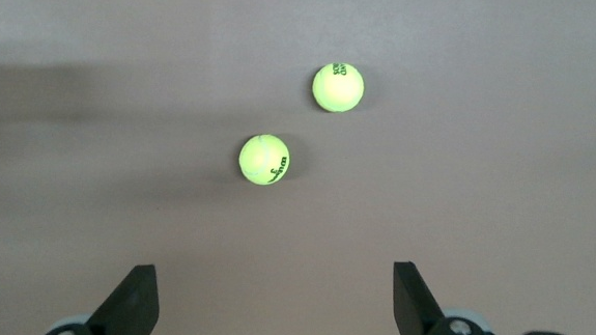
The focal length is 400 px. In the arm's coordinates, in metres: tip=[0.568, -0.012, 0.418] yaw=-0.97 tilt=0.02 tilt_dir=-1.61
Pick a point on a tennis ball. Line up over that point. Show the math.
Tennis ball: at (263, 156)
Where the gripper would land: (288, 129)
Offset right in the picture ≈ -0.032 m
Offset up in the picture ≈ -0.025 m
Picture right, in the arm's axes = (cos(yaw), sin(yaw)) = (cos(-0.97), sin(-0.97)) = (0.565, -0.825)
Picture up, in the arm's axes = (-sin(yaw), cos(yaw)) = (0.825, 0.565)
Move = offset right × picture right + offset up × picture up = -0.032 × (0.565, -0.825) + (-0.025) × (0.825, 0.565) = (-0.039, 0.012) m
Target = tip + move = (0.568, -0.012) + (-0.039, 0.012) = (0.529, 0.000) m
Distance to move = √((-0.039)² + 0.012²) = 0.041 m
Already lined up (within 0.02 m)? 0.041 ≥ 0.02, so no
